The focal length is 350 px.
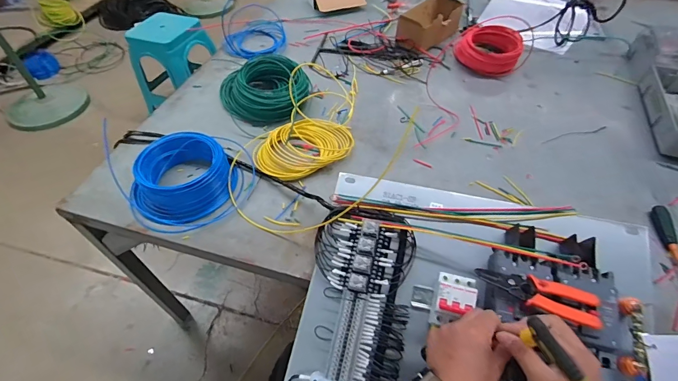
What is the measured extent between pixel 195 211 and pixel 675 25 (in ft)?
4.483

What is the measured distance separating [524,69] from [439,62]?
0.235m

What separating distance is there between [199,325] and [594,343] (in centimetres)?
109.4

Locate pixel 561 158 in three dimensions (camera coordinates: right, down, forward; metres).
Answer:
(0.493, -0.070, 0.783)

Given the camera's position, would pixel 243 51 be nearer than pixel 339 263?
No

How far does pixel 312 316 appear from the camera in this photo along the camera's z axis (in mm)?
568

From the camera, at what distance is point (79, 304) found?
1.215 meters

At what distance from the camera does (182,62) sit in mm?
1678

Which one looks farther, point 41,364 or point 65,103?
point 65,103

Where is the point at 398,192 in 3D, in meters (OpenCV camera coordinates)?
(0.109, 0.003, 0.652)

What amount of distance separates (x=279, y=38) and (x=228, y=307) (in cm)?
91.5

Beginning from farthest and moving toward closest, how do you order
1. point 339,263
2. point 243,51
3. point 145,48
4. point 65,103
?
point 65,103 → point 145,48 → point 243,51 → point 339,263

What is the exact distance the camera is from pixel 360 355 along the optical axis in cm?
52.7

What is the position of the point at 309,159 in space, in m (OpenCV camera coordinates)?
(-0.064, -0.068, 0.770)

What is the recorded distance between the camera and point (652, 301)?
571mm

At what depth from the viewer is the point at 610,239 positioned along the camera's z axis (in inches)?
23.35

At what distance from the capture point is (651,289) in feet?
1.873

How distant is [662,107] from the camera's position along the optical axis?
0.815 m

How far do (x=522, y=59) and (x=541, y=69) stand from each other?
0.064 metres

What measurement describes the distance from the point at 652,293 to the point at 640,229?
0.105 m

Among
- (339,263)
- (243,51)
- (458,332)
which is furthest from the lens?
(243,51)

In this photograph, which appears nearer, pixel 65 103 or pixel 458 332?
pixel 458 332

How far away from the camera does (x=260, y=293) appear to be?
123.4cm
